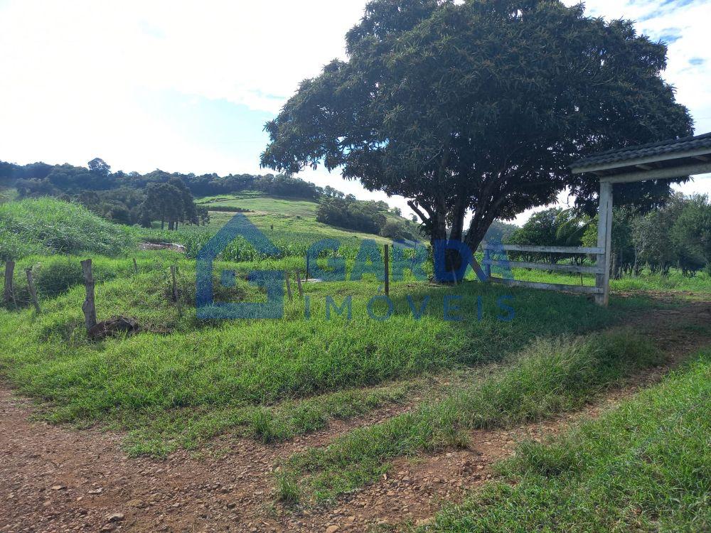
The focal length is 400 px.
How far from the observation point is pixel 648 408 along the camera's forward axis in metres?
3.47

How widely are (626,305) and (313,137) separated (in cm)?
874

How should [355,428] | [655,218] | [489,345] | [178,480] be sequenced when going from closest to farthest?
[178,480]
[355,428]
[489,345]
[655,218]

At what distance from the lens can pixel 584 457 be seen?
2.91m

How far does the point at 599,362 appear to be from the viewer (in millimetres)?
5027

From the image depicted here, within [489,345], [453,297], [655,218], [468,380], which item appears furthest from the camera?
[655,218]

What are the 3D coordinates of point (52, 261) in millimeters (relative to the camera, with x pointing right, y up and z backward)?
(-8664, 152, -11391)

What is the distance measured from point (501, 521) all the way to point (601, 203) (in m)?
7.82

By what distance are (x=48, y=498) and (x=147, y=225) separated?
39.1 m

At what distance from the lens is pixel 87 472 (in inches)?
132

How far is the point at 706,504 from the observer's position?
214cm

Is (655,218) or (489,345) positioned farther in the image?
(655,218)

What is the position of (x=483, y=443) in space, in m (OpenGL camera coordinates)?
(1.14, -1.57, -3.55)

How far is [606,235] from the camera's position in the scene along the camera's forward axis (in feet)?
26.8

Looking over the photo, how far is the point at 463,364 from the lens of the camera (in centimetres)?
543

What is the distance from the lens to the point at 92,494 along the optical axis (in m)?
3.07

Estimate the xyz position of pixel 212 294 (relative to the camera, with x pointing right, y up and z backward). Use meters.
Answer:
(-3.19, -0.63, -8.88)

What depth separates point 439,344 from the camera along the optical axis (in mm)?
5801

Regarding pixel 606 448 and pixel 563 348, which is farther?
pixel 563 348

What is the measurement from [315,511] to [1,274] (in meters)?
12.0

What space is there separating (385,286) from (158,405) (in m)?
5.61

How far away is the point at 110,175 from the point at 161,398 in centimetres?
6086

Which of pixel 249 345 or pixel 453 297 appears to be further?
pixel 453 297
